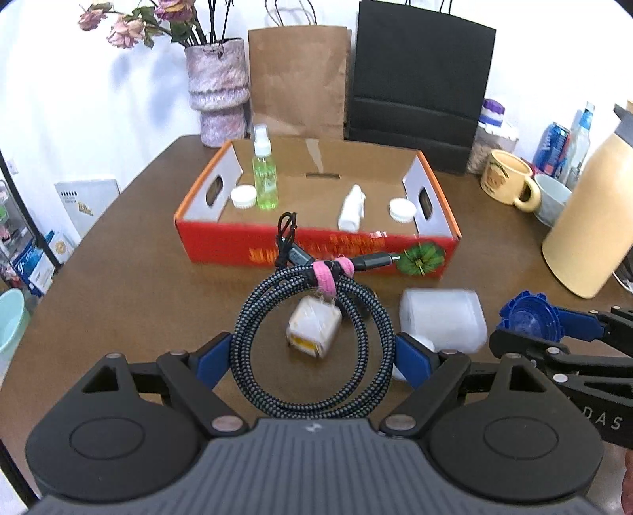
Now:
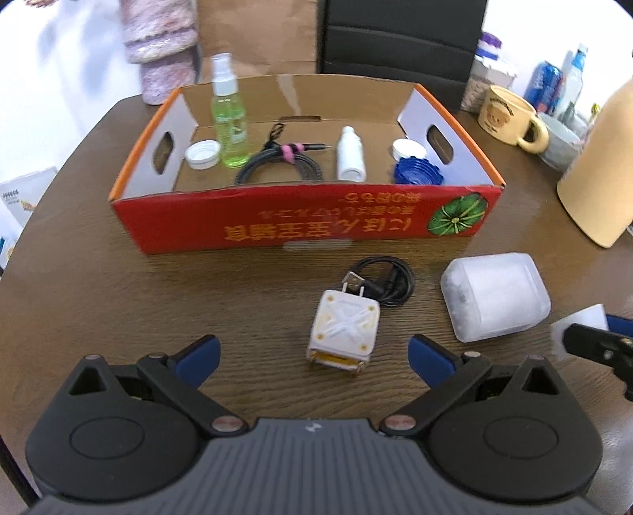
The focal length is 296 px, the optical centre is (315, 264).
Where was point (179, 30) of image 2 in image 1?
[234, 88]
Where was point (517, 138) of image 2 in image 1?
[513, 198]
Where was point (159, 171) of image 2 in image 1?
[209, 204]
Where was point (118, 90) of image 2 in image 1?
[180, 126]
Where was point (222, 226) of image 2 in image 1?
[249, 250]
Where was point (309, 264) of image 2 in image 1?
hidden
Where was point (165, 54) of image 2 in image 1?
[221, 107]
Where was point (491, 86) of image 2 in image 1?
[493, 150]
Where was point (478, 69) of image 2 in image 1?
[482, 134]
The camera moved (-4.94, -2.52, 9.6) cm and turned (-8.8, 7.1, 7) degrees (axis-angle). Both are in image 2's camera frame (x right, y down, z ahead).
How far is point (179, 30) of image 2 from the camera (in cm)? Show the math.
Match in image 1: (234, 88)
Lens distortion: too large to triangulate
Depth ~ 32.3 cm
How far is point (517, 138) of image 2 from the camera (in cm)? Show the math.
Match in image 1: (513, 198)
Lens distortion: too large to triangulate
Depth ~ 39.6 cm
